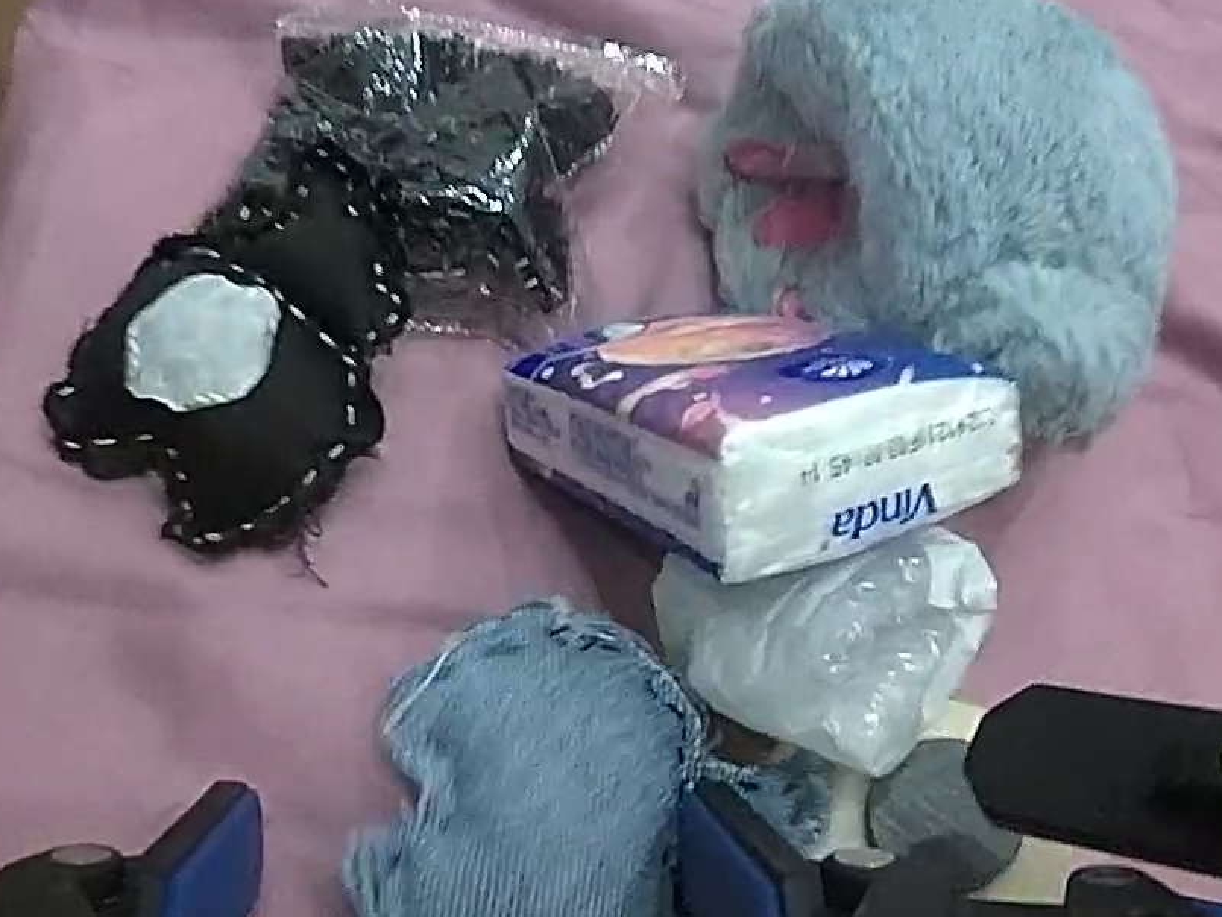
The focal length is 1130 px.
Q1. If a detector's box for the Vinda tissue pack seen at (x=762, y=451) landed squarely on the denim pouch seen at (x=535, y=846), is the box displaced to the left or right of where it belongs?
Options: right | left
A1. left

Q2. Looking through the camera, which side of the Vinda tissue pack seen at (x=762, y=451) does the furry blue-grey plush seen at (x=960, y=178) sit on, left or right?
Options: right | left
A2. right

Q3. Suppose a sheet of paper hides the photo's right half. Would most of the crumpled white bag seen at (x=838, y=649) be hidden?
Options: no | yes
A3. yes

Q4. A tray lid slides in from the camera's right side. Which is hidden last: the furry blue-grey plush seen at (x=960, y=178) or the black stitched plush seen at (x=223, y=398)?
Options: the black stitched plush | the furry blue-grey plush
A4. the black stitched plush

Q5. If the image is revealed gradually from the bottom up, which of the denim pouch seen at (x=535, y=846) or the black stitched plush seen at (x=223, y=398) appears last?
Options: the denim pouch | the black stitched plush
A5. the black stitched plush

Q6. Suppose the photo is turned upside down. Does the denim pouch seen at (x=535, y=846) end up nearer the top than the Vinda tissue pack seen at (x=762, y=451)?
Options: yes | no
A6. yes

